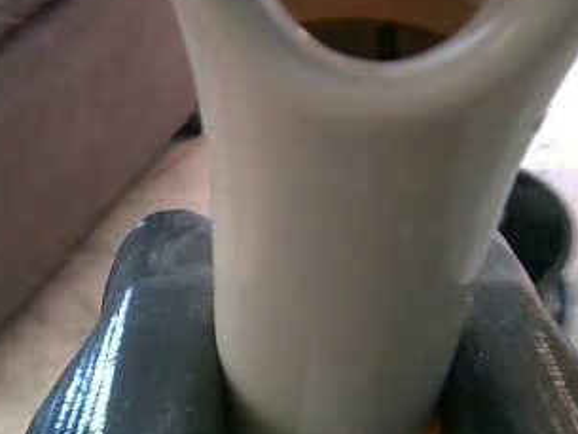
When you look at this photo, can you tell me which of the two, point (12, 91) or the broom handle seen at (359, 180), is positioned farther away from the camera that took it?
point (12, 91)
